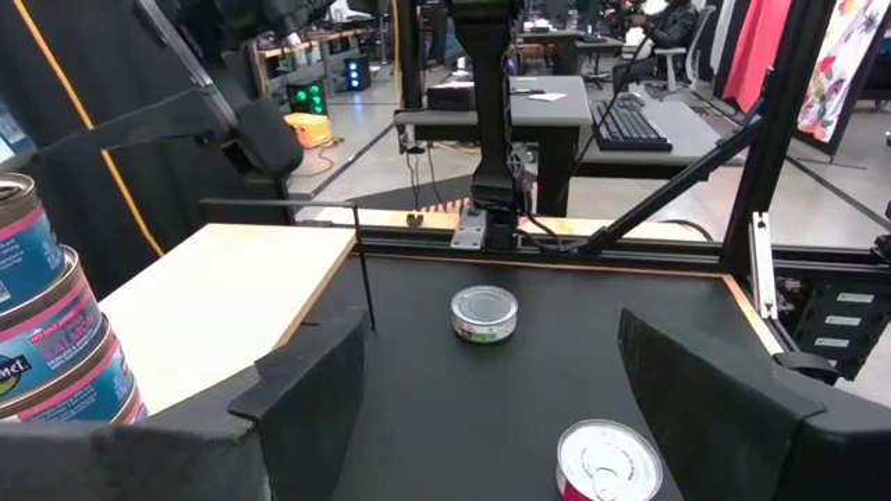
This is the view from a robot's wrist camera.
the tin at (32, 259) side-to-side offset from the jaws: 20 centimetres to the left
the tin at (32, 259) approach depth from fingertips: 9 centimetres
